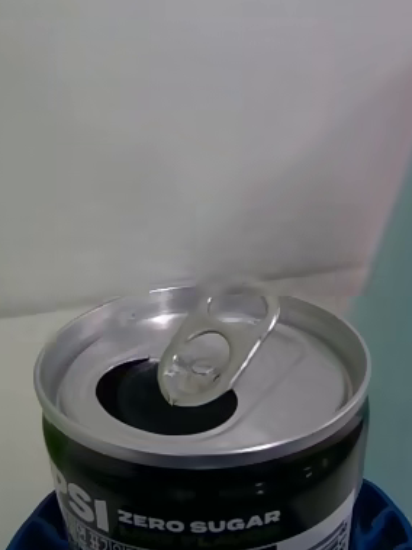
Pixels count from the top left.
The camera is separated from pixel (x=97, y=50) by 12.1 inches.
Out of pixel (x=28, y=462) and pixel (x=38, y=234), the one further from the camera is pixel (x=38, y=234).
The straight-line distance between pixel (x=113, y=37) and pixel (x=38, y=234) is 4.8 inches.
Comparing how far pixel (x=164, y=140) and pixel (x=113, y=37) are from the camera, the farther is pixel (x=164, y=140).
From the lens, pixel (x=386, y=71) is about 16.3 inches away.
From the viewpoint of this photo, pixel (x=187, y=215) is 15.5 inches away.
